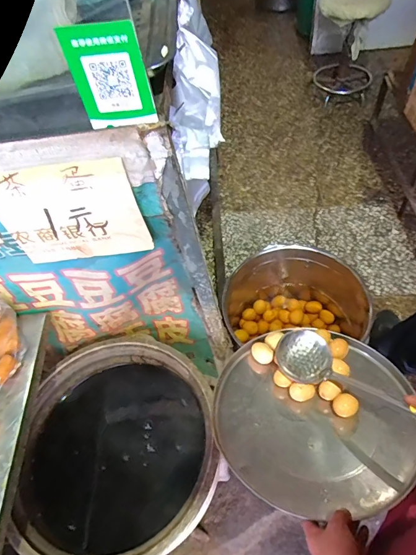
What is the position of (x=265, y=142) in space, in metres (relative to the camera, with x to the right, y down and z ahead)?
(0.287, -0.673, 1.829)

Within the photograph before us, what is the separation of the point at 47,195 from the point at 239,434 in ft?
1.697

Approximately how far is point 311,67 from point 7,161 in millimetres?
2202

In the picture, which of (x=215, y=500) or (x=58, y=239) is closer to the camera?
(x=58, y=239)

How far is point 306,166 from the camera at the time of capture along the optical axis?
169.9cm

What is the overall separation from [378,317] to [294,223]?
0.518 meters

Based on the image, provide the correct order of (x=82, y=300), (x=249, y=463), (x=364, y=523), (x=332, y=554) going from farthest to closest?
1. (x=82, y=300)
2. (x=249, y=463)
3. (x=364, y=523)
4. (x=332, y=554)

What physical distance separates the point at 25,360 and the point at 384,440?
26.89 inches

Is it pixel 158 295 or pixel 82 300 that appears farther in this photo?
pixel 158 295

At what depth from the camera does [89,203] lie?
1.695 ft

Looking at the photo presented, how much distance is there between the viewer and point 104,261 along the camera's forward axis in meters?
0.624

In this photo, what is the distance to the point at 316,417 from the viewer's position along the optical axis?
71.4 cm

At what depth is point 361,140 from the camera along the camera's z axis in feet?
5.767

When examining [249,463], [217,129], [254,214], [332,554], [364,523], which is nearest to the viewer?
[332,554]

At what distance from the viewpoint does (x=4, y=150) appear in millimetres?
462

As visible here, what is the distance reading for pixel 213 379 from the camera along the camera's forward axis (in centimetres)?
103.7

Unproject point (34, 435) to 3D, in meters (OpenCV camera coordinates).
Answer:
(-0.370, 0.339, 0.798)

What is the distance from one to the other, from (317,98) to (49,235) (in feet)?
6.057

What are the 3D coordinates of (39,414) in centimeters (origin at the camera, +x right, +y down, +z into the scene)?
(-36.2, 29.6, 80.2)

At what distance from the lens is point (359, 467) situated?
619mm

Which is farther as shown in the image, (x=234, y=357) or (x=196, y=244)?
(x=234, y=357)

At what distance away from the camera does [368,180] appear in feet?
5.249

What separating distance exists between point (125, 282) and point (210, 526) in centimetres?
85.7
